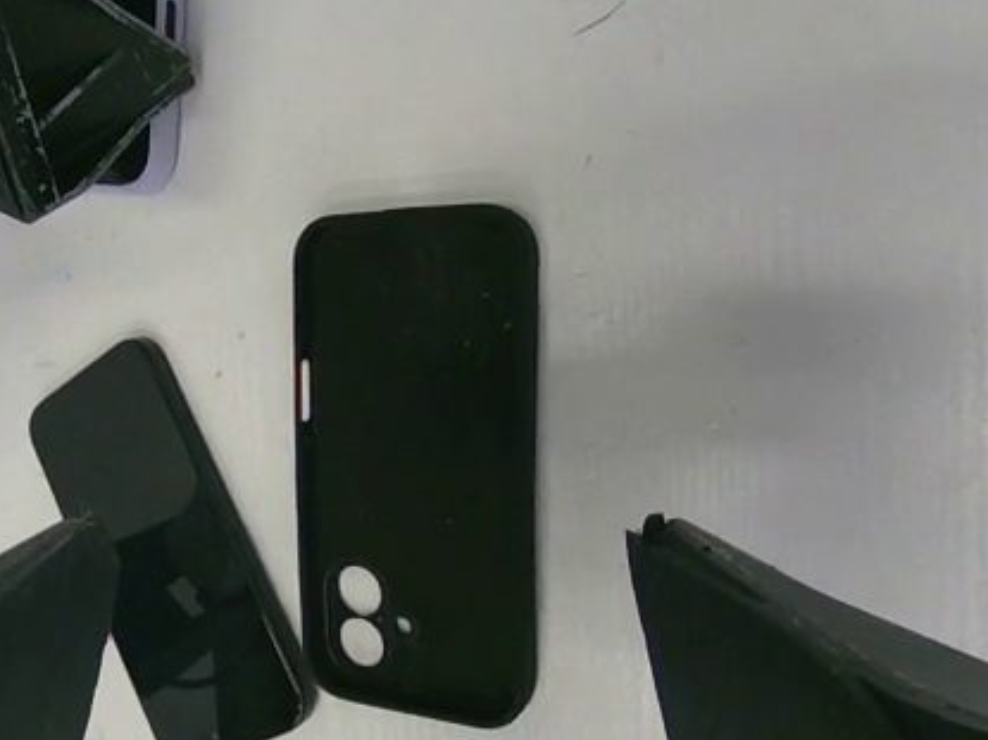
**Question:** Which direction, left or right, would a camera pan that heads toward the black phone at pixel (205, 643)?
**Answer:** left

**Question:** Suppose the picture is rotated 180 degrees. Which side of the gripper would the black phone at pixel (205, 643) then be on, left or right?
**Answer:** right

